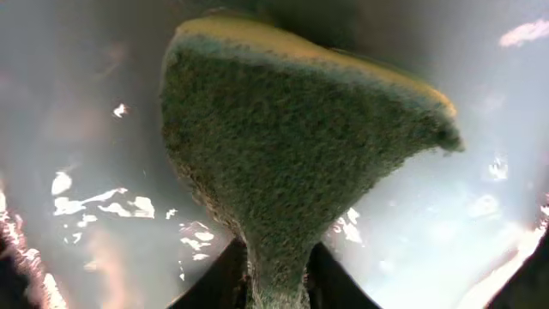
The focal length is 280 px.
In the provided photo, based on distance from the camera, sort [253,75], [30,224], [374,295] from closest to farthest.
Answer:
[253,75] < [30,224] < [374,295]

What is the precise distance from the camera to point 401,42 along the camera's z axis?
0.070m

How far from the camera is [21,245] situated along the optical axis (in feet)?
0.289

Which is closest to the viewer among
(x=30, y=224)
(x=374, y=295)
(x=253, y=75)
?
(x=253, y=75)

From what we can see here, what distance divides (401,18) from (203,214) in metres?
0.079

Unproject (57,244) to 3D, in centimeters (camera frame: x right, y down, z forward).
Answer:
(-7.3, 3.0, 9.2)

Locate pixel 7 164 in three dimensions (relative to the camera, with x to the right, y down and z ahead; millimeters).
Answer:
(-76, 3, 78)

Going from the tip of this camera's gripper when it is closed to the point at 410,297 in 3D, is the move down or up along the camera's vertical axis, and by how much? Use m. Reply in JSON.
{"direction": "down", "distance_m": 0.026}

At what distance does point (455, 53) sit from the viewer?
7.1cm

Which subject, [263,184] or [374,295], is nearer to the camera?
[263,184]

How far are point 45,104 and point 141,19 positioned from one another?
3.5 centimetres

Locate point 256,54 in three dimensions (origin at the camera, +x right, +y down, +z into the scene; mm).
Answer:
(-5, -23, 63)

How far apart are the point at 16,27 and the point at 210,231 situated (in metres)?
0.073

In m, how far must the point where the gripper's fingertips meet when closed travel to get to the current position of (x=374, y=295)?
0.052

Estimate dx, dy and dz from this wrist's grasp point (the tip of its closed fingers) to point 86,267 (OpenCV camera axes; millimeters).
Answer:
(-66, 6, 2)

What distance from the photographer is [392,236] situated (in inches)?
3.94

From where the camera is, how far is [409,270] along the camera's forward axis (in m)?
0.108

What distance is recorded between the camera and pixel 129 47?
67 millimetres

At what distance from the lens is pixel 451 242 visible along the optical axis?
0.336ft

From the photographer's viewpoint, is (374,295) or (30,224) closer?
(30,224)

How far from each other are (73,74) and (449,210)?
12.1 cm

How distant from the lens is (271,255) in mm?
79

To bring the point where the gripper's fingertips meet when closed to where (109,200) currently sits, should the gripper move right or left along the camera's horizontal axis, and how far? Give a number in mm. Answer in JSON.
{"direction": "left", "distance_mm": 51}

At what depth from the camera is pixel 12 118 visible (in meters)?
0.072

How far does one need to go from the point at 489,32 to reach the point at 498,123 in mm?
27

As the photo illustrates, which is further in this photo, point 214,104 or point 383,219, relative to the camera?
point 383,219

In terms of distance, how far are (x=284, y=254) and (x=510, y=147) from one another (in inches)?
3.01
